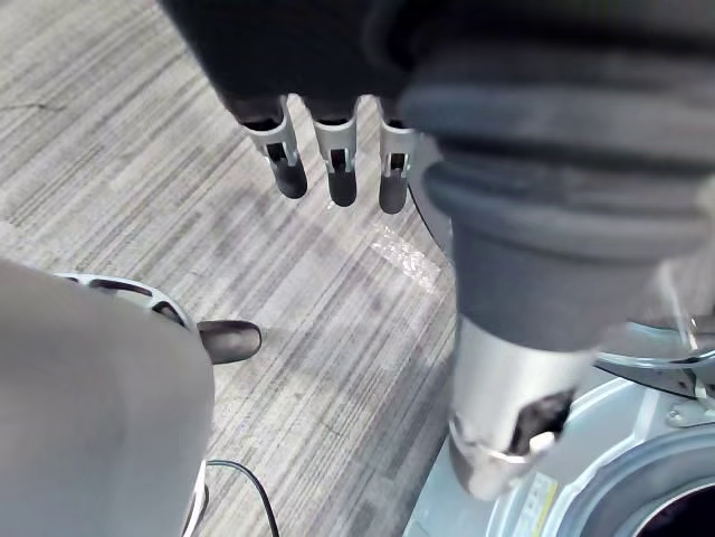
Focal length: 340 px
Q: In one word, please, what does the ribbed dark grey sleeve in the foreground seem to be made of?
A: Rubber
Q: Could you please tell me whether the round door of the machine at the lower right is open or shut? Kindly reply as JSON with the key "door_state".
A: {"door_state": "open"}
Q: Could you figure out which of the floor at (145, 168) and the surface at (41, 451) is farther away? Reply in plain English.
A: Ranking the floor at (145, 168) and the surface at (41, 451) by depth, the farther comes out as the floor at (145, 168).
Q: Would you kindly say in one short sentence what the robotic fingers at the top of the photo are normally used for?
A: They are normally used for gripping and handling objects.
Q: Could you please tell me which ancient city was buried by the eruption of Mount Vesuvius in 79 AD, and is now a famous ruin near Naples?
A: Pompeii
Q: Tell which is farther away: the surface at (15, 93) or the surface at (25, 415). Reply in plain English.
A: Between the surface at (15, 93) and the surface at (25, 415), the greater distance from the camera belongs to the surface at (15, 93).
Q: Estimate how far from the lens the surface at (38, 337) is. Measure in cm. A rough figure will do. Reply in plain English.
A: By my estimate, the surface at (38, 337) is 14 cm from the camera.
